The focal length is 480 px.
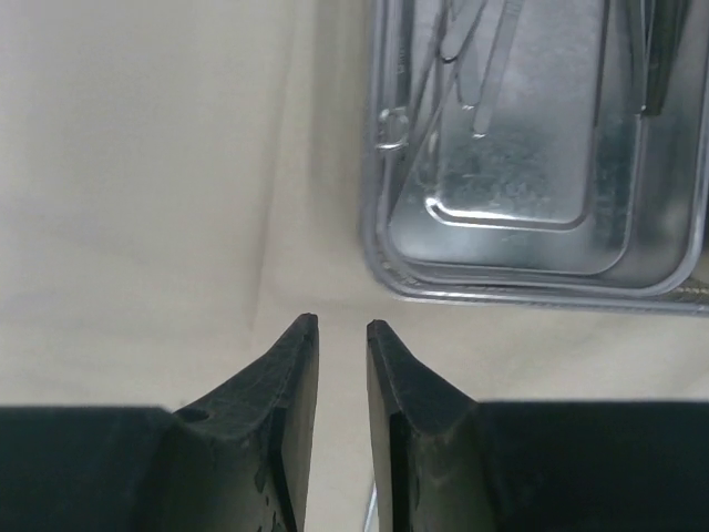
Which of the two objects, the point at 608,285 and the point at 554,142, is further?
the point at 554,142

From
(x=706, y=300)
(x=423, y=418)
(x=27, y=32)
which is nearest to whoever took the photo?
(x=423, y=418)

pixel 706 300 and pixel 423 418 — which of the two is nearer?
pixel 423 418

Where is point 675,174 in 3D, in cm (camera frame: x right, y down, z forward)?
(16.7, -4.8, 25.0)

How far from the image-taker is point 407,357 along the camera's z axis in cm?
10.7

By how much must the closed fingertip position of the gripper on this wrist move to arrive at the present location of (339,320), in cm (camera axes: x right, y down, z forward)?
(-0.4, 1.1, 12.2)

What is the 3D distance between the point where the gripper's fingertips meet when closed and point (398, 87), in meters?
0.114

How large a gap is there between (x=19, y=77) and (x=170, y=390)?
0.186 metres

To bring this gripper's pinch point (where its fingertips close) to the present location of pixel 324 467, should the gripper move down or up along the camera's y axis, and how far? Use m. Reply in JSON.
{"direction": "down", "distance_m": 0.097}

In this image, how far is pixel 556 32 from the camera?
26.4 centimetres

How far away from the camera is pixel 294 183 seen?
0.868 ft

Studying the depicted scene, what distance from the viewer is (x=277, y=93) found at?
0.856ft

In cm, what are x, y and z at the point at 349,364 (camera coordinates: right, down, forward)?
(-0.3, 5.6, 27.3)

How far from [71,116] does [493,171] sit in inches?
9.07

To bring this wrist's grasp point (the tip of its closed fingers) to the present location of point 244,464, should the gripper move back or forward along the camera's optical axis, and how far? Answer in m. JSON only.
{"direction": "back", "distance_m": 0.101}

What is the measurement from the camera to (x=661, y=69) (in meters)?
0.263

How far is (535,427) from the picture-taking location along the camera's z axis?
0.110 feet

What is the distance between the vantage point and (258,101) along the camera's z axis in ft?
0.854

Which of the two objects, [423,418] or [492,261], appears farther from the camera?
[492,261]

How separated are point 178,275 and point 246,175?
6.6cm

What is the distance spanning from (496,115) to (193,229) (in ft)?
0.584

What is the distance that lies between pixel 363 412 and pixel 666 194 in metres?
0.203

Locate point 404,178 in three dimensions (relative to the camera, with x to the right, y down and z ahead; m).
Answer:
(0.027, -0.047, 0.262)

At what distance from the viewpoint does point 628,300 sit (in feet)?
0.725

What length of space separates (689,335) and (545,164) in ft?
0.452

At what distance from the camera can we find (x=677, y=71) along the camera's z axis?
25.3 centimetres

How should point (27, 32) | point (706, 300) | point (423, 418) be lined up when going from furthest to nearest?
point (27, 32) > point (706, 300) > point (423, 418)
